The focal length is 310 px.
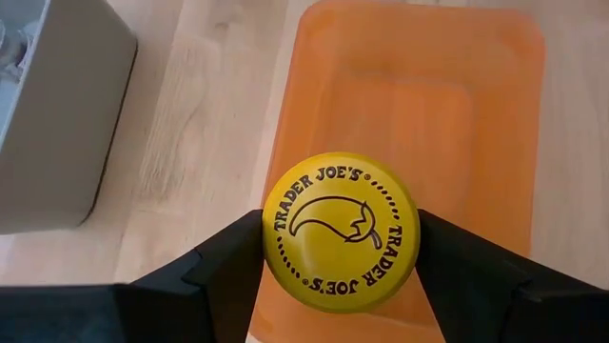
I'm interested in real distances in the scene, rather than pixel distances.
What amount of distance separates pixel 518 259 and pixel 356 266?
39 millimetres

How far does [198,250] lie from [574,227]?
23.0cm

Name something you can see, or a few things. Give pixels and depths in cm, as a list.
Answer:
- yellow-lidded jar [340,232]: 8.9 cm

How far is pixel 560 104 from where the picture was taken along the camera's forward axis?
209 mm

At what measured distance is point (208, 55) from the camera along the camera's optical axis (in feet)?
0.832

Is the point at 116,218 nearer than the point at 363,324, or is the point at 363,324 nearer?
the point at 363,324

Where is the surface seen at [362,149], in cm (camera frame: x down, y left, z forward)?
(-1.8, -3.9, 22.1)

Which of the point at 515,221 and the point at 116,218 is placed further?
the point at 116,218

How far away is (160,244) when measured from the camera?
22.9cm

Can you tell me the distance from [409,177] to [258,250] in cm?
14.8

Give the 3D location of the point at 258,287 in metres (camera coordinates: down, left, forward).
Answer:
(0.035, 0.015, 0.096)

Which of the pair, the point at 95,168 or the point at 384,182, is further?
the point at 95,168

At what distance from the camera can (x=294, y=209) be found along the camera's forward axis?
0.093 metres

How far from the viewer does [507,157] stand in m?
0.207

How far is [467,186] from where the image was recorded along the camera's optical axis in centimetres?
20.7

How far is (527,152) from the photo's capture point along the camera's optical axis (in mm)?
206

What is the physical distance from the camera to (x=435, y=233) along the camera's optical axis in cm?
8.7

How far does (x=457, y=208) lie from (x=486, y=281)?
0.500 feet
